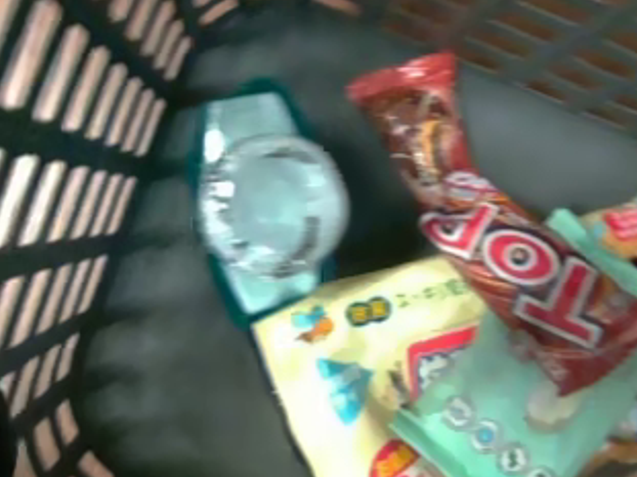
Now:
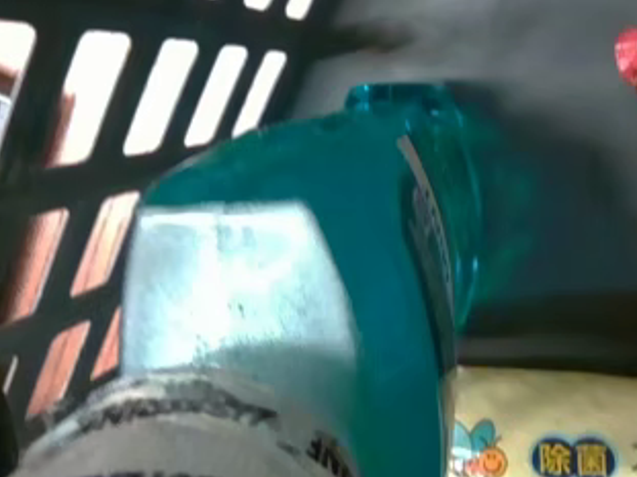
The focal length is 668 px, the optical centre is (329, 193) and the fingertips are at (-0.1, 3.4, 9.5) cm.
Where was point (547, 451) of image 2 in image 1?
[354, 310]
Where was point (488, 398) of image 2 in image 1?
[317, 295]
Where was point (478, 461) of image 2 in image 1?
[317, 328]
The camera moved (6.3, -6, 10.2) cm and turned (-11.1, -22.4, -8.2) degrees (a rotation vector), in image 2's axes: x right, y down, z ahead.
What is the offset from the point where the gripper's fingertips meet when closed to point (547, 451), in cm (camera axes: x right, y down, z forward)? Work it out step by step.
Match in image 1: (354, 310)
Lens distortion: small
Corrected for the turn = (354, 310) rotated by (11.1, 22.4, 8.2) degrees = (622, 205)
Parallax in y = 205 - 451 = -246 px
Pixels from centre = 205 - 193 = 12 px
Depth = (focal length * move down - pixels from centre * move ahead) / parallax = (668 * (-6) - 12 * 10.2) / (-246) = (-4008 - 122.4) / (-246) = -4130.4 / (-246) = 16.8 cm
Right of the camera = (x - centre x) * depth / focal length = (547 - 329) * 16.8 / 668 = 5.5 cm
Down from the camera = (y - centre y) * depth / focal length = (451 - 193) * 16.8 / 668 = 6.5 cm
From the fingertips = (right, down, depth) - fingertips = (5.5, 6.5, 16.8) - (-0.1, 3.4, 9.5) = (5.6, 3.1, 7.3) cm
Between the fingers? no
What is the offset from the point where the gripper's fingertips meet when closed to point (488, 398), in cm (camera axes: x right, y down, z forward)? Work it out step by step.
Match in image 1: (317, 295)
Lens distortion: small
Corrected for the turn = (317, 295) rotated by (11.1, 22.4, 8.2) degrees = (583, 183)
Parallax in y = 183 - 398 = -215 px
Pixels from centre = 183 - 193 = -10 px
Depth = (focal length * move down - pixels from centre * move ahead) / parallax = (668 * (-6) - (-10) * 10.2) / (-215) = (-4008 - (-102)) / (-215) = -3906 / (-215) = 18.2 cm
Right of the camera = (x - centre x) * depth / focal length = (488 - 329) * 18.2 / 668 = 4.3 cm
Down from the camera = (y - centre y) * depth / focal length = (398 - 193) * 18.2 / 668 = 5.6 cm
From the fingertips = (right, down, depth) - fingertips = (4.3, 5.6, 18.2) - (-0.1, 3.4, 9.5) = (4.4, 2.2, 8.7) cm
Between the fingers? no
